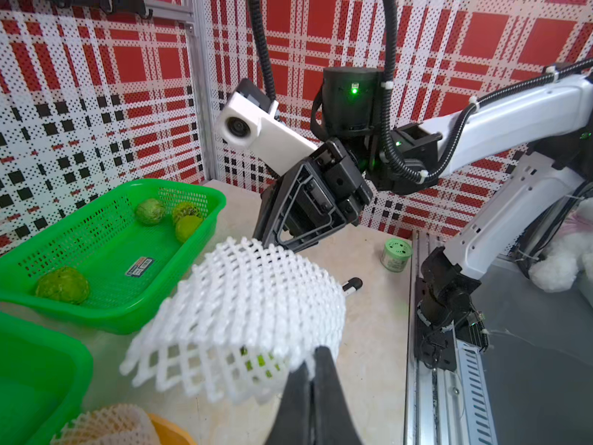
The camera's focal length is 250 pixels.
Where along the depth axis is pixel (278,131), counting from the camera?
0.220 m
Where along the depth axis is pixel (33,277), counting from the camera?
0.462 m
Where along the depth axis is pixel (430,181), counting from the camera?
0.279 m
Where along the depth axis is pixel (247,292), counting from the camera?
0.097 m
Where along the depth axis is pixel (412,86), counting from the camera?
0.583 m
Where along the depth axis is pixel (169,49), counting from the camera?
0.686 m
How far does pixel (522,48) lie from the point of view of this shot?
0.482 m
